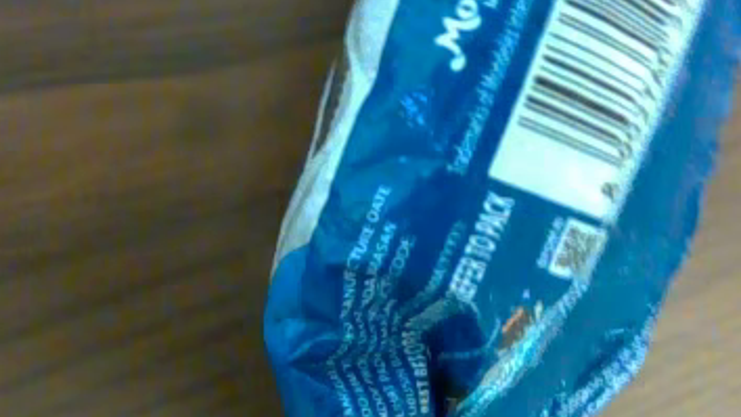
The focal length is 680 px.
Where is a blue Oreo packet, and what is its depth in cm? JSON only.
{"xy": [490, 221], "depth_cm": 7.3}
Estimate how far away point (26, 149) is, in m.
0.082
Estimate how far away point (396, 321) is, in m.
0.076
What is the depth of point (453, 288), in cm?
7.4
